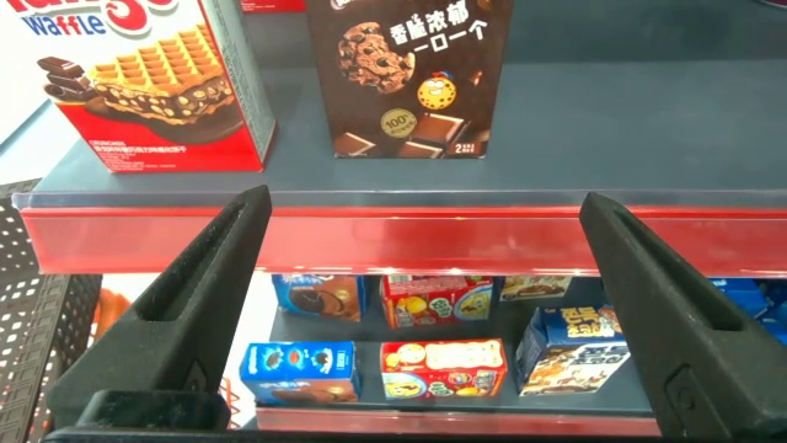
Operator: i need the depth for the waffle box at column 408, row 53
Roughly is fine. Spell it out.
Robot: nineteen centimetres
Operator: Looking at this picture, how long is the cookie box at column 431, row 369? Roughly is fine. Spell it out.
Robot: fifteen centimetres
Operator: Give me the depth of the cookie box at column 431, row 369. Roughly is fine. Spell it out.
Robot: forty-eight centimetres
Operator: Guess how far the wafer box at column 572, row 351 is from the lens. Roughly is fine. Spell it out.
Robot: forty-four centimetres
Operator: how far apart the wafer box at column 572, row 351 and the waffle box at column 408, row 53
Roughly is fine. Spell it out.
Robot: thirty-eight centimetres
